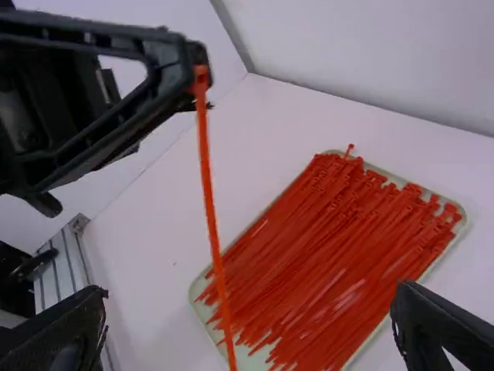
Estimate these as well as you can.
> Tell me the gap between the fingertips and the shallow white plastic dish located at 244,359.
~379 mm
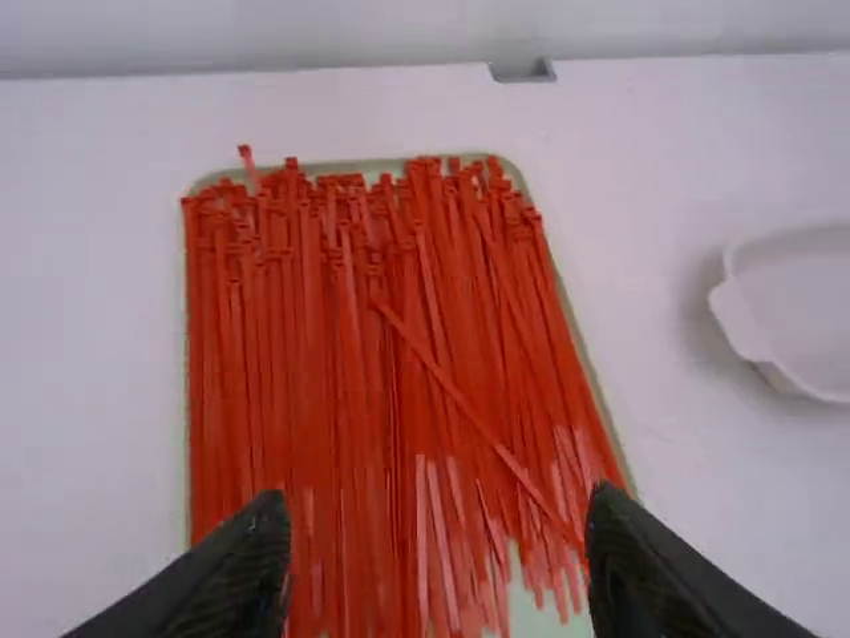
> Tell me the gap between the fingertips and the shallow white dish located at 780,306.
~418 mm
